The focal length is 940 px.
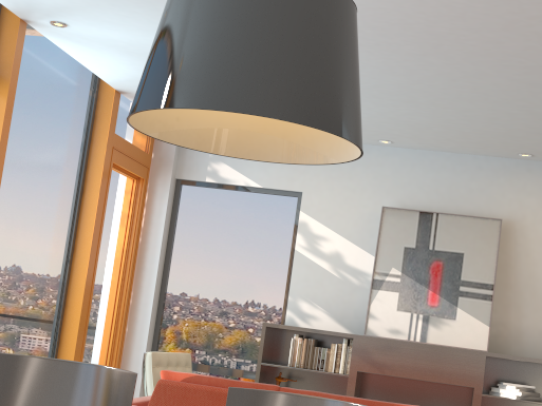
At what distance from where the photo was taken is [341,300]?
9631 millimetres

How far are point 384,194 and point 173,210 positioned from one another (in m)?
2.28

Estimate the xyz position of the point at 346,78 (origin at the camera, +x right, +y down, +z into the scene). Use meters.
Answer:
(0.17, -0.28, 2.12)

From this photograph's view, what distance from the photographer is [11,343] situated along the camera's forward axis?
7788 millimetres

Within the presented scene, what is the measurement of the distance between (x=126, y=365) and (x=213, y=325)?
101 cm

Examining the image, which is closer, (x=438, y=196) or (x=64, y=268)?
(x=64, y=268)

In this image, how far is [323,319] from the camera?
9.64 metres

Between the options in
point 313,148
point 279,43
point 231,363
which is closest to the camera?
point 279,43

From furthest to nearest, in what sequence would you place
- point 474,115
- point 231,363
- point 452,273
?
point 231,363, point 452,273, point 474,115

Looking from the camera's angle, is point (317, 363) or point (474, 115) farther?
point (317, 363)

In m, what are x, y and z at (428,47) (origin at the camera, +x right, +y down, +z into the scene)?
(1.06, -1.05, 6.34)

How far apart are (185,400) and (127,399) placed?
79.4 inches

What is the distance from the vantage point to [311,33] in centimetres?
206

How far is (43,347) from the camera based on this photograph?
331 inches

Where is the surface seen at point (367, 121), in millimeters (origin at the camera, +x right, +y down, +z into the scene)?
(901, -760, 8780)

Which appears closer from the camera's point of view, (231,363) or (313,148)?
(313,148)

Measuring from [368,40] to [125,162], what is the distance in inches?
146

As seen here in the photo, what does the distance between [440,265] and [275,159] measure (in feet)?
22.9

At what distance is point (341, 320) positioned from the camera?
9.60 meters

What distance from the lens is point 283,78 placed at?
6.59 feet

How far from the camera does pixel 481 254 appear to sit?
363 inches

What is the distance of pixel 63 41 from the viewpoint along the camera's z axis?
24.6 ft

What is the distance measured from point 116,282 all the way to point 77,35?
3.26 meters
